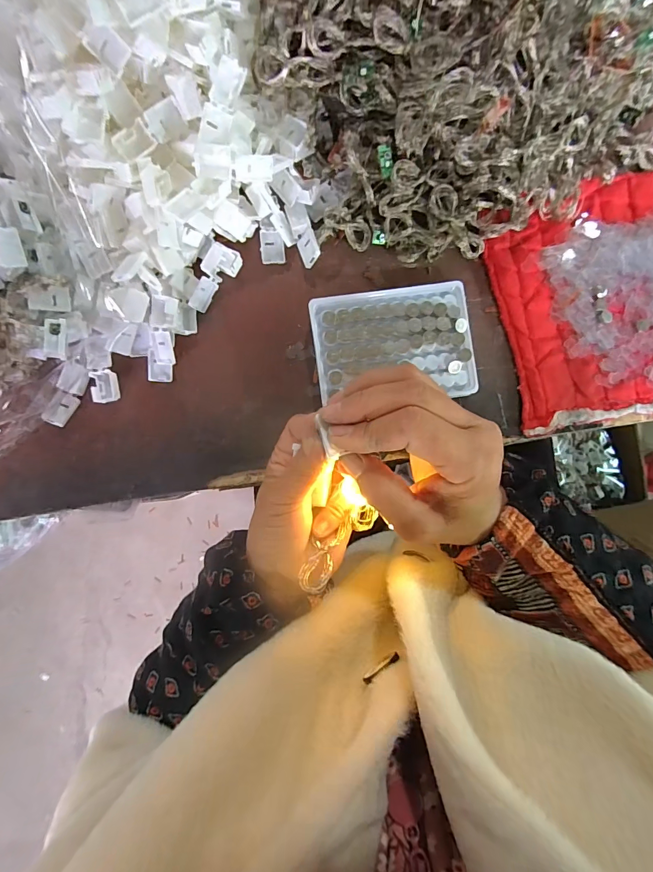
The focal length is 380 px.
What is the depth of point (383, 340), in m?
0.31
